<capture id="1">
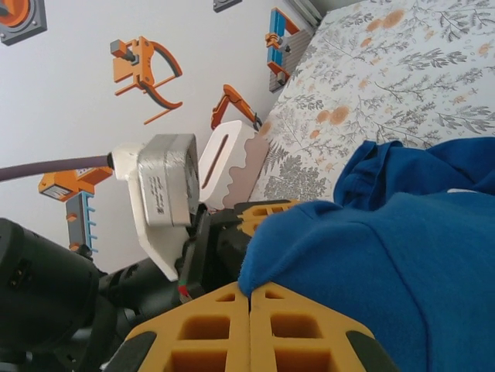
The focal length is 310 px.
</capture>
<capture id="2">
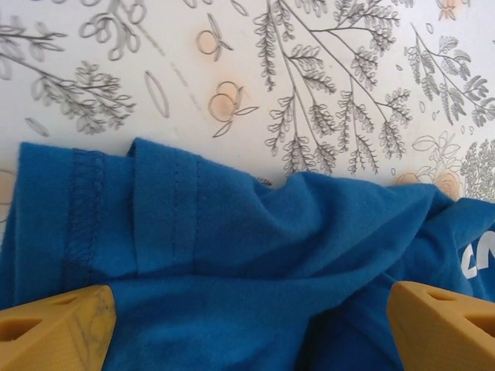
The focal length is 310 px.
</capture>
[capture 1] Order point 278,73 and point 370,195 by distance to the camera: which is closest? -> point 370,195
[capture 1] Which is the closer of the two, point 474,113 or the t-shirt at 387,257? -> the t-shirt at 387,257
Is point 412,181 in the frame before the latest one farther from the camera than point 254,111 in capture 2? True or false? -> true
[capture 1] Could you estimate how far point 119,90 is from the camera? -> 65.0 centimetres
